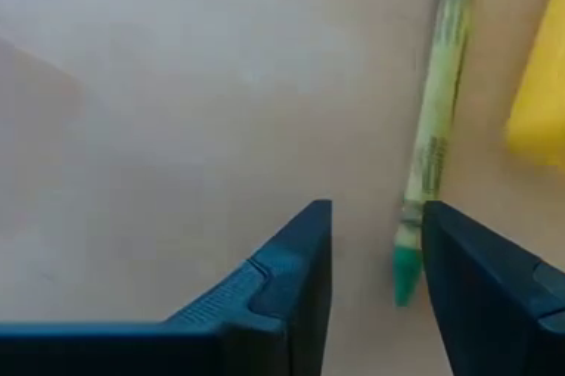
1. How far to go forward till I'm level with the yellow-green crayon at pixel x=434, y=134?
Looks like 0.027 m.
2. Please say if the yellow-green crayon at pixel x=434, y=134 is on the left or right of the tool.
Confirmed: right.
